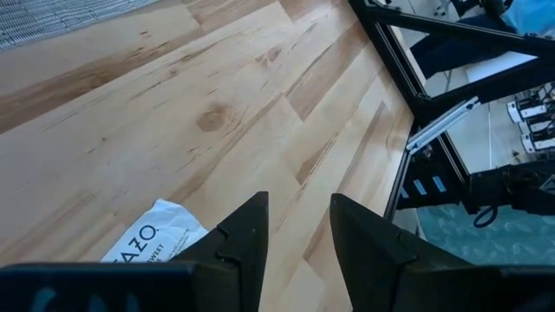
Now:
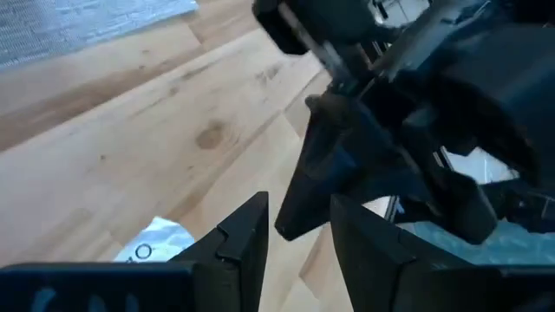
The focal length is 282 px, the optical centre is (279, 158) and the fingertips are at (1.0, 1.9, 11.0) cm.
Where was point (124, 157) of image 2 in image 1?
[125, 139]
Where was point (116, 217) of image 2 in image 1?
[120, 198]
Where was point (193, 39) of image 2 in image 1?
[192, 20]
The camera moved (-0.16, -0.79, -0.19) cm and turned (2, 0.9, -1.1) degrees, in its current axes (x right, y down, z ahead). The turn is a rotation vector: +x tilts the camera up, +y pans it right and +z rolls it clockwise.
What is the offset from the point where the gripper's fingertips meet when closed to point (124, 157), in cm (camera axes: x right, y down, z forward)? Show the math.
Same point in image 1: (125, 139)
Lens distortion: small
With the camera's turn undone = (125, 139) rotated by (-2, -0.9, 1.1) degrees = (120, 146)
Shift in y = 146 - 157 = -11 px
Pixels from centre = 146 - 158 = -12 px
Depth = (focal length * move down - pixels from centre * move ahead) / shift = (282 * (-0.79) - (-12) * (-0.19)) / (-11) = (-222.78 - 2.28) / (-11) = -225.06 / (-11) = 20.5 cm
Right of the camera ~ -11.4 cm
Down from the camera ~ 0.0 cm
Offset = (right, down, depth) - fingertips = (-11.4, 0.0, 20.5) - (1.0, 1.9, 11.0) = (-12.4, -1.9, 9.5) cm
If I closed now, would that point be between the fingertips? no
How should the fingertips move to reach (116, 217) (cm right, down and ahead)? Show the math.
Same point in image 1: (120, 198)
Lens distortion: small
With the camera's turn undone = (120, 198) rotated by (-2, -0.9, 1.1) degrees = (112, 205)
Shift in y = 205 - 217 = -12 px
Pixels from centre = 205 - 158 = 47 px
Depth = (focal length * move down - pixels from centre * move ahead) / shift = (282 * (-0.79) - 47 * (-0.19)) / (-12) = (-222.78 - (-8.93)) / (-12) = -213.85 / (-12) = 17.8 cm
Right of the camera = (x - centre x) * depth / focal length = (116 - 279) * 17.8 / 282 = -10.3 cm
Down from the camera = (y - centre y) * depth / focal length = (217 - 158) * 17.8 / 282 = 3.7 cm
Offset = (right, down, depth) - fingertips = (-10.3, 3.7, 17.8) - (1.0, 1.9, 11.0) = (-11.3, 1.8, 6.8) cm
If I closed now, would that point be between the fingertips? no
